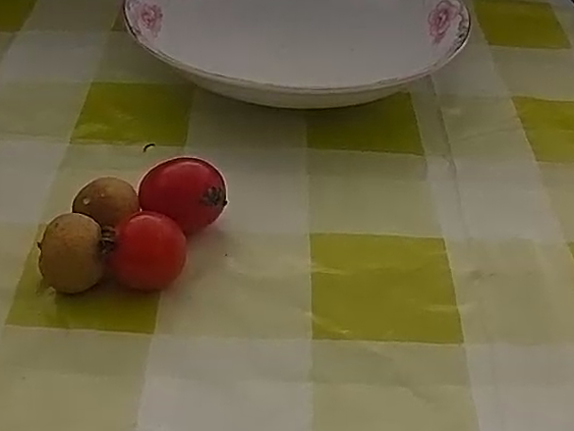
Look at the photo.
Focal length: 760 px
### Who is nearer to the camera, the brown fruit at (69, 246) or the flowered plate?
The brown fruit

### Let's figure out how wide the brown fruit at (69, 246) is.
24 millimetres

